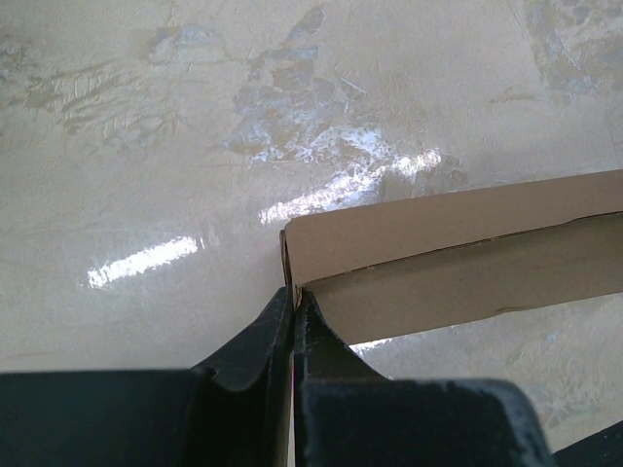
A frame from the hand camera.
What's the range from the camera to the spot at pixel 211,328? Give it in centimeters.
23.7 centimeters

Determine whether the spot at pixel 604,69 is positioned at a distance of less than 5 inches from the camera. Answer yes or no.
no

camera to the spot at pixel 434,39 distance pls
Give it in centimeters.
26.3 centimeters

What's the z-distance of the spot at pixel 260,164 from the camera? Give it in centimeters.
24.6 centimeters

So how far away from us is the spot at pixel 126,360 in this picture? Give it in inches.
9.1 inches

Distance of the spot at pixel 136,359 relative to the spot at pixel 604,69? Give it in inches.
14.9 inches

